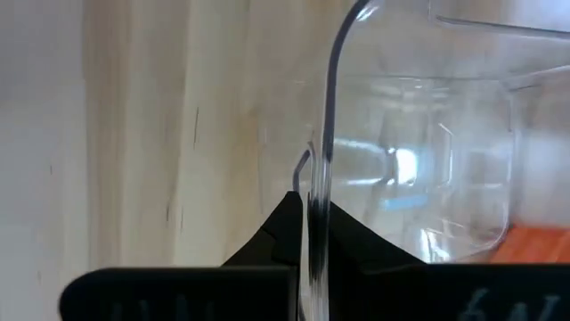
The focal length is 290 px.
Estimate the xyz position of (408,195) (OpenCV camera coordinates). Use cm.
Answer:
(12.5, 3.5, 29.0)

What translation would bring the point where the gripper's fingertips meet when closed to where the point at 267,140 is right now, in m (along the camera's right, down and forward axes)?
(-0.025, -0.036, 0.149)

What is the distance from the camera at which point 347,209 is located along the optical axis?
280mm

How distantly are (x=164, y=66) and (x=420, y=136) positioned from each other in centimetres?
24.2

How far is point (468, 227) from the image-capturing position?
309mm

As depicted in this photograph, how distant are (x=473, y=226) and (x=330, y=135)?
0.192 metres

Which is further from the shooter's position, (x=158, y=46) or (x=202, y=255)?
(x=202, y=255)

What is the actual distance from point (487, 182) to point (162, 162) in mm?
326

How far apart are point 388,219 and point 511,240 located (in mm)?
152

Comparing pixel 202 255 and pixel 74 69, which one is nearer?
pixel 74 69

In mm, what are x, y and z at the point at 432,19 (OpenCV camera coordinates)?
(138, -131, 267)

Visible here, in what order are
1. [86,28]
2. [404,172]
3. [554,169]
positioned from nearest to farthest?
[86,28] < [404,172] < [554,169]

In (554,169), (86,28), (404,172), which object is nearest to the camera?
(86,28)

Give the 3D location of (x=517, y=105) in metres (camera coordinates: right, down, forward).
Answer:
(0.241, -0.056, 0.297)

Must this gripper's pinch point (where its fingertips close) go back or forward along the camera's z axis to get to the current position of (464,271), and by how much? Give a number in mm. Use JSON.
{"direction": "back", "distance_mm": 74}

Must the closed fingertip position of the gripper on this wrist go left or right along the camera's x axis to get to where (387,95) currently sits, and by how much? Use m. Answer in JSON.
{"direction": "right", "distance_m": 0.087}

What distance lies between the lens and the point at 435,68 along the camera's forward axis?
0.275m

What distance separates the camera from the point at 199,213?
0.840 feet

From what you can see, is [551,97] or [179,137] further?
[551,97]

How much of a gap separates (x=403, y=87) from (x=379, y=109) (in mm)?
31

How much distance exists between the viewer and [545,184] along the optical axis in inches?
12.45

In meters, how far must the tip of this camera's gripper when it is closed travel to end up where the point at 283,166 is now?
0.155

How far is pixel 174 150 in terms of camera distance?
24.5cm

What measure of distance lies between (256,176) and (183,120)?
3.09 inches

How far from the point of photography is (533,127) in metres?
0.304

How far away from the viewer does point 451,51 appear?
275 mm

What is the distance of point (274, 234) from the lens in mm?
73
